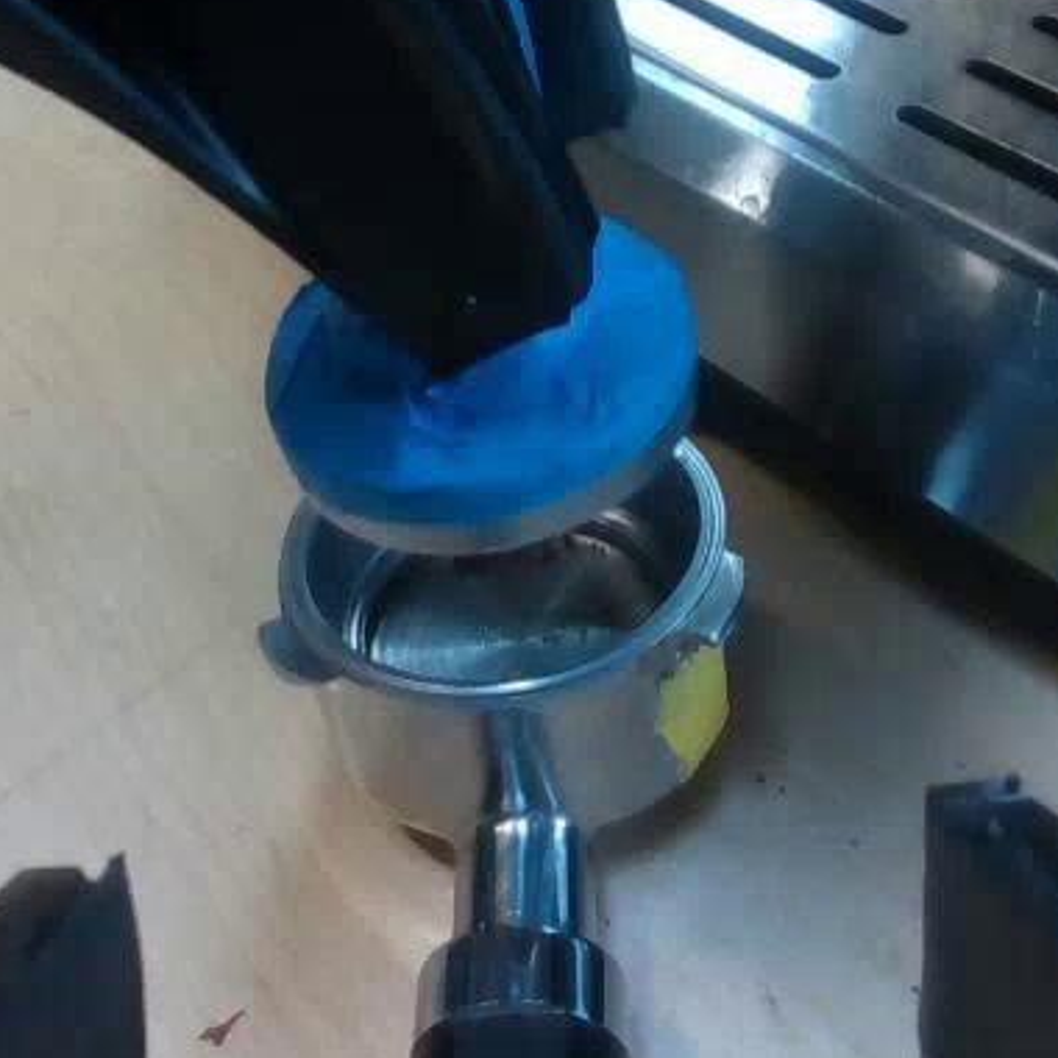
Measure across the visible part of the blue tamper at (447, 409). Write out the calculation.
Physical size ≈ 4.8 cm
Opposite edges: (279, 445), (696, 356)
Size in pixels = √((696 − 279)² + (445 − 356)²) = 426 px
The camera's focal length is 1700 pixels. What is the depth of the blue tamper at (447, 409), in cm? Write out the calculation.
Distance = focal length × physical size ÷ size in pixels = 1700 × 4.8 ÷ 426 = 19.2 cm
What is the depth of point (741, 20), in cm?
26.8
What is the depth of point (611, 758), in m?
0.217
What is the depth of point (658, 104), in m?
0.259
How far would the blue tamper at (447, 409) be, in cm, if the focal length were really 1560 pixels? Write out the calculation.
Distance = focal length × physical size ÷ size in pixels = 1560 × 4.8 ÷ 426 = 17.6 cm
